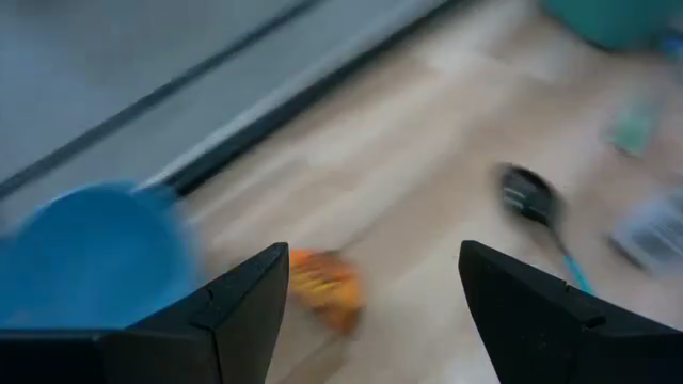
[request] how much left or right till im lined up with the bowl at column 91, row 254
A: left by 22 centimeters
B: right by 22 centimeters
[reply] A: left by 22 centimeters
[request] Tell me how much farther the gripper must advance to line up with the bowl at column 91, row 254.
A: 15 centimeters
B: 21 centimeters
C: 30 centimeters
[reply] A: 15 centimeters
